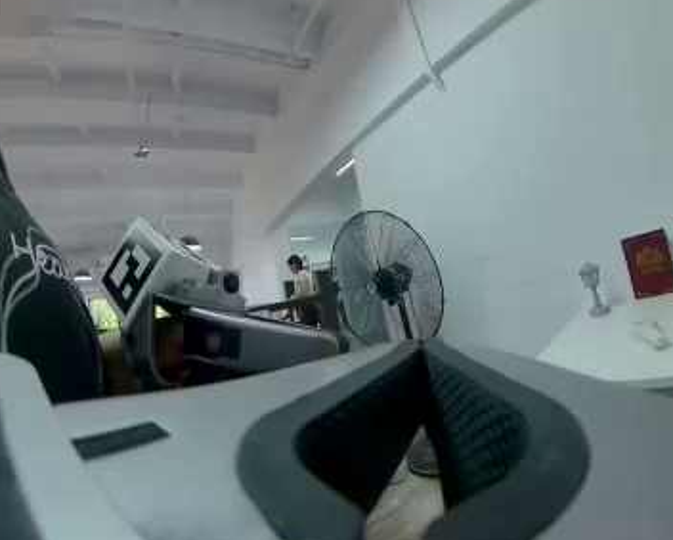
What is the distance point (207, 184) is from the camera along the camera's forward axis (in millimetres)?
4548

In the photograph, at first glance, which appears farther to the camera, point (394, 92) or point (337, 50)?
point (337, 50)

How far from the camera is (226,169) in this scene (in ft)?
15.106

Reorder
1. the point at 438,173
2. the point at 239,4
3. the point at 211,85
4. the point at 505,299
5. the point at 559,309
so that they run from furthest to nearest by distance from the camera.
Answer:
the point at 211,85, the point at 239,4, the point at 438,173, the point at 505,299, the point at 559,309

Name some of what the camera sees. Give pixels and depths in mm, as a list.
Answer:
- fan (385, 280): 1458 mm

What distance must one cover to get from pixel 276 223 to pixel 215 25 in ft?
7.539

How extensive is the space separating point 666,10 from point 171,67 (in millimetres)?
3631

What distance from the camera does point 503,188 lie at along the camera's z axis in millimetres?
1076

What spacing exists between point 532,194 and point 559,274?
0.354 metres

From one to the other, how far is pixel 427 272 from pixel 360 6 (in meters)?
2.056

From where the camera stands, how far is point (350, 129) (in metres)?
1.950

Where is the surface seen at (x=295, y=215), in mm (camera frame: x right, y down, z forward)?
(-517, -649, 3615)

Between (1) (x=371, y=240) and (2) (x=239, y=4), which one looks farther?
(2) (x=239, y=4)

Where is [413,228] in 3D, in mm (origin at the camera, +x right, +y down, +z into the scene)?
(440, -228, 1626)

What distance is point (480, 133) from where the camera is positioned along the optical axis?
3.640 ft

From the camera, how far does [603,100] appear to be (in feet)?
1.992

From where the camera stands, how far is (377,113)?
166.6 centimetres

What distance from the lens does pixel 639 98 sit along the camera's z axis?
0.494 m
